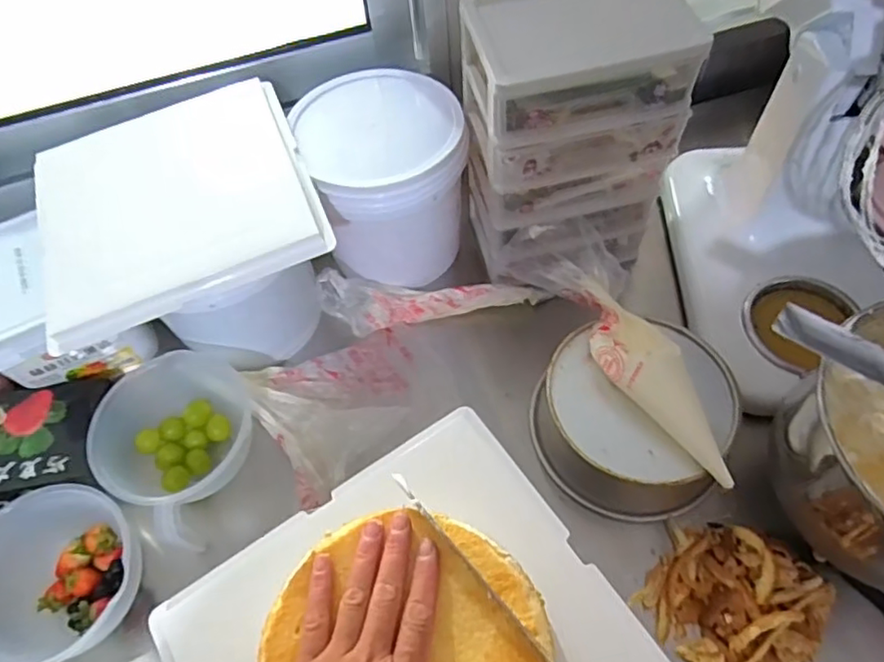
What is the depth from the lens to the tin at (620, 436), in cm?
63.9
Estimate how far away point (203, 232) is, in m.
0.612
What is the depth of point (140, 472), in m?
0.607
